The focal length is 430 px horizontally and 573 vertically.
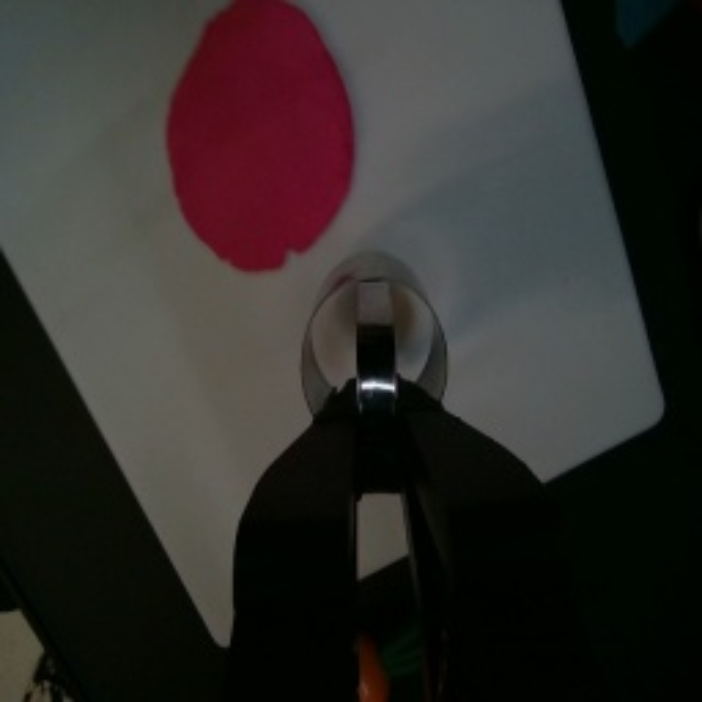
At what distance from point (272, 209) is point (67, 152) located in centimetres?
10.2

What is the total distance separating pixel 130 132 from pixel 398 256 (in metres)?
0.13

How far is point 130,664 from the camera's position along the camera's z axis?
262 mm

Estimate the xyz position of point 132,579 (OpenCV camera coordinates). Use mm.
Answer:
(-127, 100, 250)

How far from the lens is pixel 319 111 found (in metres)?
0.19

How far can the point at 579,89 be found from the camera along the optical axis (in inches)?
7.28

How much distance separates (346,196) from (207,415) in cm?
11.2

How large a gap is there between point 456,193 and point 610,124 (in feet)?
0.23

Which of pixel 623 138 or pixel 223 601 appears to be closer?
pixel 623 138

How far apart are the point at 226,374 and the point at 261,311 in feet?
0.10

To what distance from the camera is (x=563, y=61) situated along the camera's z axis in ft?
0.60

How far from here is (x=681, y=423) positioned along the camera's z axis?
8.27 inches

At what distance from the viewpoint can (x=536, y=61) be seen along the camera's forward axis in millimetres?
184

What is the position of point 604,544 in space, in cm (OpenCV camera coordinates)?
(13.5, 7.6, 22.4)

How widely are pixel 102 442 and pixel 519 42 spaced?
0.26m

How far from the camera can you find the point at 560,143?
19.0cm

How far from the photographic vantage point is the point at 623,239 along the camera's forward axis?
0.19 meters

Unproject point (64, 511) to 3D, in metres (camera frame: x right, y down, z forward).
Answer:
(-0.163, 0.068, 0.243)

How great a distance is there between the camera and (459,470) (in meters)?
0.09
